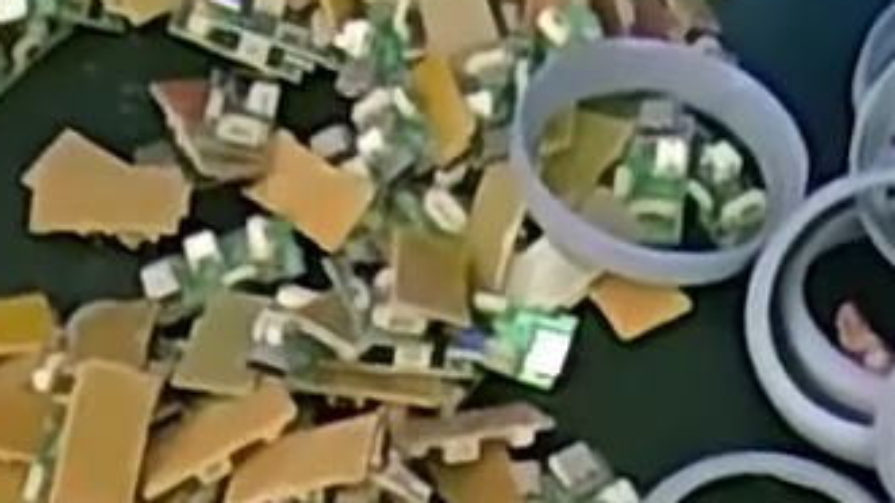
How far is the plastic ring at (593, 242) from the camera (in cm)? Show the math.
Opposite edges: (508, 161), (809, 161)
Actual span ≈ 6.1 cm
Apparent span = 809 - 508 = 301 px
Focal length ≈ 1970 px
Depth = focal length * actual span / apparent span = 1970 * 6.1 / 301 = 39.9 cm
